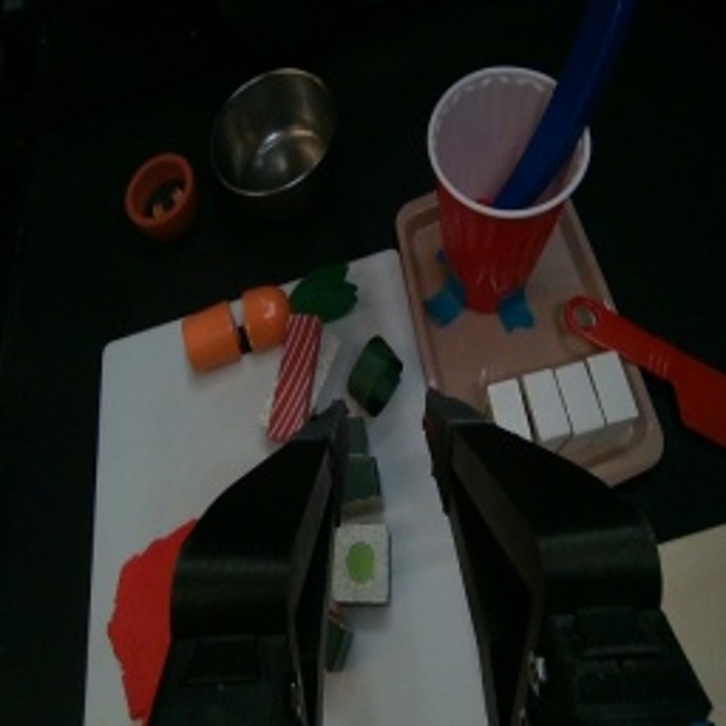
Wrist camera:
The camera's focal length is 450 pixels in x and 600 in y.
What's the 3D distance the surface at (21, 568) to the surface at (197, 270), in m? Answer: 0.225 meters
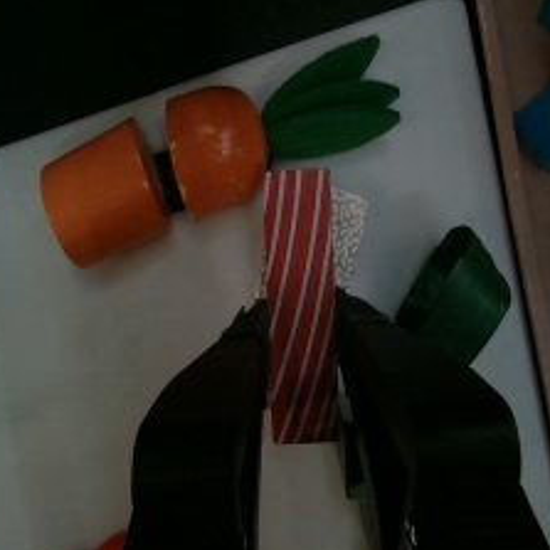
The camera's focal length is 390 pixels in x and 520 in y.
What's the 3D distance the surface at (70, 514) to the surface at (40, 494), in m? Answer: 0.015 meters
